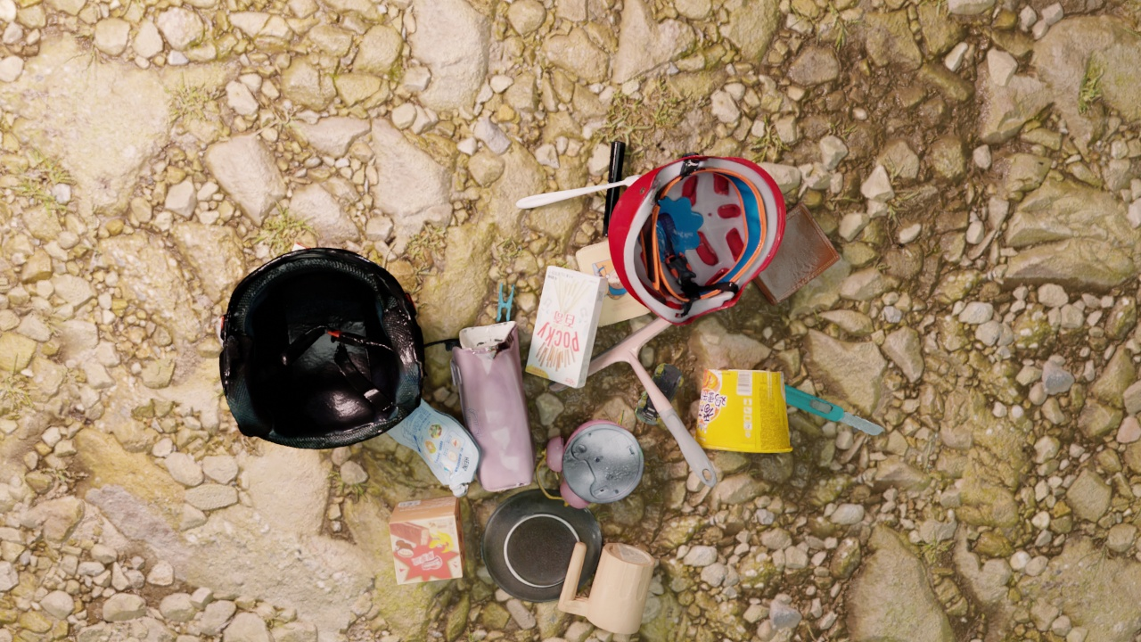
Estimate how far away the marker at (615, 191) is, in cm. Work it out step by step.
Edge pixels: (616, 140), (605, 234)
Physical span parallel to the image plane ≈ 13.3 cm
Apparent span = sqrt((616 - 605)^2 + (234 - 140)^2) = 95 px
Focal length ≈ 820 px
Depth = focal length * physical span / apparent span = 820 * 13.3 / 95 = 114.8 cm
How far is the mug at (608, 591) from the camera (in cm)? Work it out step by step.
Edge pixels: (621, 542), (597, 627)
Physical span parallel to the image plane ≈ 12.8 cm
Apparent span = sqrt((621 - 597)^2 + (627 - 542)^2) = 88 px
Depth = focal length * physical span / apparent span = 820 * 12.8 / 88 = 119.3 cm
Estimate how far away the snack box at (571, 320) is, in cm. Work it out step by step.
Edge pixels: (577, 270), (554, 382)
Physical span parallel to the image plane ≈ 15.9 cm
Apparent span = sqrt((577 - 554)^2 + (382 - 270)^2) = 114 px
Depth = focal length * physical span / apparent span = 820 * 15.9 / 114 = 114.4 cm
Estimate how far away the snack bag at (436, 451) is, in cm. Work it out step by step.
Edge pixels: (392, 427), (465, 493)
Physical span parallel to the image plane ≈ 13.3 cm
Apparent span = sqrt((465 - 392)^2 + (493 - 427)^2) = 98 px
Depth = focal length * physical span / apparent span = 820 * 13.3 / 98 = 111.3 cm
